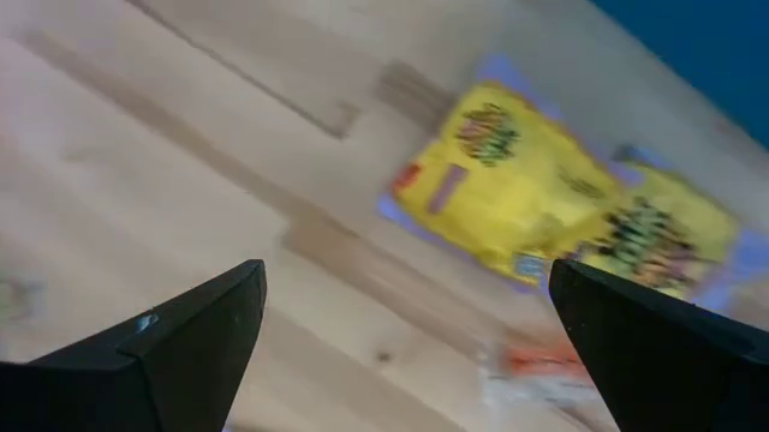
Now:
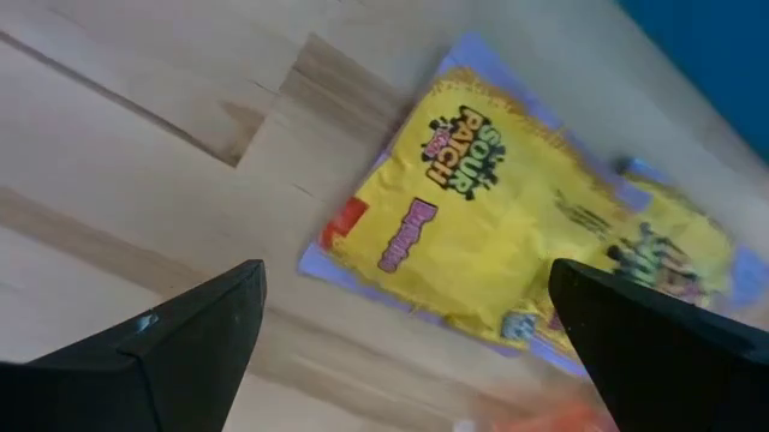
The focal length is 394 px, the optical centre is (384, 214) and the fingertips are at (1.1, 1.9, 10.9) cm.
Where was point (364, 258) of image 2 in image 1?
[417, 204]
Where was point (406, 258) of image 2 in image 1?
[446, 205]
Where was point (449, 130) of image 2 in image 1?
[478, 119]
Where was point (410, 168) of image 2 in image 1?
[449, 143]
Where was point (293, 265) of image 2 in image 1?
[372, 207]
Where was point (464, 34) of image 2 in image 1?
[493, 54]
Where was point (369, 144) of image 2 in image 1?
[426, 128]
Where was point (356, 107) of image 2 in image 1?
[420, 104]
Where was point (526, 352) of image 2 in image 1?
[537, 287]
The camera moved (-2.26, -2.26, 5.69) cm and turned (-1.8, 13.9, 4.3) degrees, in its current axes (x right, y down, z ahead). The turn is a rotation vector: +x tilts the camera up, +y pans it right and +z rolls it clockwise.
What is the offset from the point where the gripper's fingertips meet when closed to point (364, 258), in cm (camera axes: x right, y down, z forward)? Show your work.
In image 1: (417, 204)
Lens distortion: small
With the camera's turn undone = (417, 204) rotated by (1.8, -13.9, -4.3) degrees = (320, 193)
Shift in y = 193 - 258 = -65 px
Pixels from centre = 193 - 214 = -21 px
Depth = (focal length * move down - pixels from centre * move ahead) / shift = (394 * (-2.26) - (-21) * 5.69) / (-65) = (-890.44 - (-119.49)) / (-65) = -770.95 / (-65) = 11.9 cm
Right of the camera = (x - centre x) * depth / focal length = (364 - 384) * 11.9 / 394 = -0.6 cm
Down from the camera = (y - centre y) * depth / focal length = (258 - 214) * 11.9 / 394 = 1.3 cm
Offset = (right, down, depth) - fingertips = (-0.6, 1.3, 11.9) - (1.1, 1.9, 10.9) = (-1.7, -0.6, 1.0) cm
If I closed now, would that point be between the fingertips? maybe
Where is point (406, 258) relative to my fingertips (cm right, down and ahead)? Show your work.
In image 1: (446, 205)
Lens distortion: small
With the camera's turn undone = (446, 205) rotated by (1.8, -13.9, -4.3) degrees = (349, 192)
Shift in y = 192 - 258 = -66 px
Pixels from centre = 192 - 214 = -22 px
Depth = (focal length * move down - pixels from centre * move ahead) / shift = (394 * (-2.26) - (-22) * 5.69) / (-66) = (-890.44 - (-125.18)) / (-66) = -765.26 / (-66) = 11.6 cm
Right of the camera = (x - centre x) * depth / focal length = (406 - 384) * 11.6 / 394 = 0.6 cm
Down from the camera = (y - centre y) * depth / focal length = (258 - 214) * 11.6 / 394 = 1.3 cm
Offset = (right, down, depth) - fingertips = (0.6, 1.3, 11.6) - (1.1, 1.9, 10.9) = (-0.5, -0.6, 0.7) cm
If I closed now, would that point be between the fingertips? maybe
